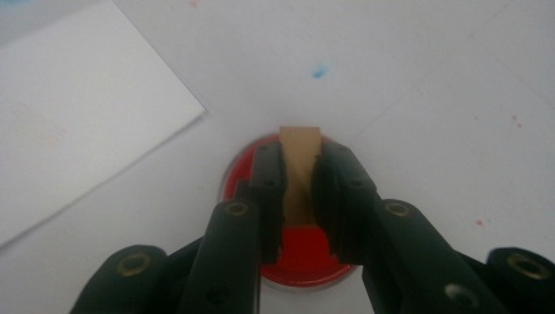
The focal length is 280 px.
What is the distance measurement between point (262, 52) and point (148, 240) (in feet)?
0.417

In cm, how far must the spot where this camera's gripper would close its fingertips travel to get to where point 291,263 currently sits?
4.3

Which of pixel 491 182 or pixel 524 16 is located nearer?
pixel 491 182

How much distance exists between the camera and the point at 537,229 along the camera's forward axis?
167 mm

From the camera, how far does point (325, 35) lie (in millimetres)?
192

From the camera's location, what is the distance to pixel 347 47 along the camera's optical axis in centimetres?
19.1

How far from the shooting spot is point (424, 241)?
0.062m

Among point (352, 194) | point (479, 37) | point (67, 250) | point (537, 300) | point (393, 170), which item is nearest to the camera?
point (537, 300)

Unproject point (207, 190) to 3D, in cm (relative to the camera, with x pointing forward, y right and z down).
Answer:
(14.9, -3.6, 1.7)

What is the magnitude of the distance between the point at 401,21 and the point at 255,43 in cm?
10.9

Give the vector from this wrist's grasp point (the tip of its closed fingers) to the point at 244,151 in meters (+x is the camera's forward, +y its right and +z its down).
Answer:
(0.033, -0.025, -0.012)

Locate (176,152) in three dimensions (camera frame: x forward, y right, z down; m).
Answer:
(0.153, -0.054, -0.003)

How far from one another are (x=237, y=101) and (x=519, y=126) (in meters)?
0.187

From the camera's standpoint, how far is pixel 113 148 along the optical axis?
0.150 meters

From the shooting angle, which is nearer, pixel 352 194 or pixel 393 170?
pixel 352 194

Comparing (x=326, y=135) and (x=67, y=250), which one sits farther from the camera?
(x=326, y=135)

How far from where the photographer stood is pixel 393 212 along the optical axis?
72 mm

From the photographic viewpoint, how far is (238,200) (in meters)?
0.078

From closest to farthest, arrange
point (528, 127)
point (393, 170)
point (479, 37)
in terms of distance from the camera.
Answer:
point (393, 170), point (528, 127), point (479, 37)

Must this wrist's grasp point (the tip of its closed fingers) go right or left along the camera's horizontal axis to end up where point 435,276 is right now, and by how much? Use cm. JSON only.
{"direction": "right", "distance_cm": 2.1}

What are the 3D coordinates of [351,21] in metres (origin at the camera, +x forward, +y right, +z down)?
(0.199, 0.053, -0.096)

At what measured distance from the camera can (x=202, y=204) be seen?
0.146 metres

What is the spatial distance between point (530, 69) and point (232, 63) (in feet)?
0.706

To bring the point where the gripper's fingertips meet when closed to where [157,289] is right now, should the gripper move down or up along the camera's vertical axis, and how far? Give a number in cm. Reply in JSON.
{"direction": "down", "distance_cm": 1.8}

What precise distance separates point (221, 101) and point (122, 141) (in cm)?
5.8

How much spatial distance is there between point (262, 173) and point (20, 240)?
0.416ft

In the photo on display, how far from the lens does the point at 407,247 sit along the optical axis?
2.38 inches
